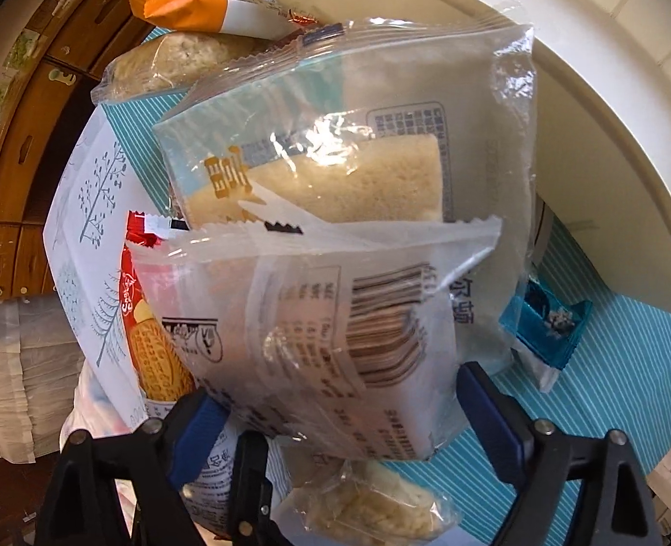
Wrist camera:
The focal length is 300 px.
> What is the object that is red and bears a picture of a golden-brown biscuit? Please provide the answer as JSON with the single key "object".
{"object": "snack packet"}
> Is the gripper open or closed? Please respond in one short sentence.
The gripper is open, with its two fingers spread apart.
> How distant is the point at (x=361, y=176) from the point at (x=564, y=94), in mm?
roughly 67 mm
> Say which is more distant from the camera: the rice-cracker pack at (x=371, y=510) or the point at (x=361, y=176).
the rice-cracker pack
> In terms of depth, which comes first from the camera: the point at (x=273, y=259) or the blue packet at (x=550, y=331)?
the point at (x=273, y=259)
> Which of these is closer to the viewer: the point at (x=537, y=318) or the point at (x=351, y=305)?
the point at (x=351, y=305)
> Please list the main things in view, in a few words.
Several snack packets, patterned cloth, wooden drawers, gripper fingers
